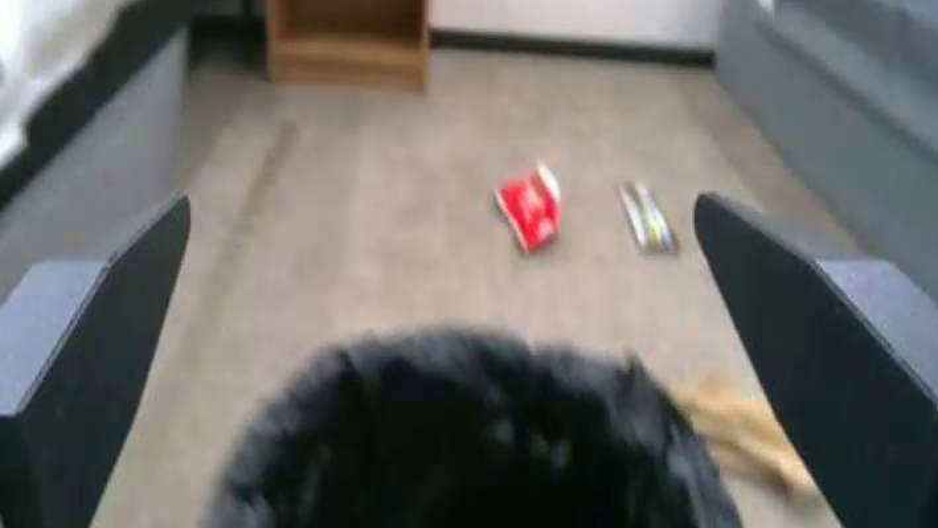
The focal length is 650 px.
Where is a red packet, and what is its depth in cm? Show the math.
Position in the image: (528, 201)
Endpoints: (520, 179), (552, 238)
Span in pixels = sqrt((552 - 520)^2 + (238 - 179)^2) = 67 px
Physical span ≈ 11.7 cm
Depth = focal length * physical span / span in pixels = 650 * 11.7 / 67 = 113.5 cm
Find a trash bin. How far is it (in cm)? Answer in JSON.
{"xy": [449, 479], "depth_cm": 45.4}
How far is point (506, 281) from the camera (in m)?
1.03
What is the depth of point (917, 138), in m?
0.98
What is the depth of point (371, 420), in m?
0.43
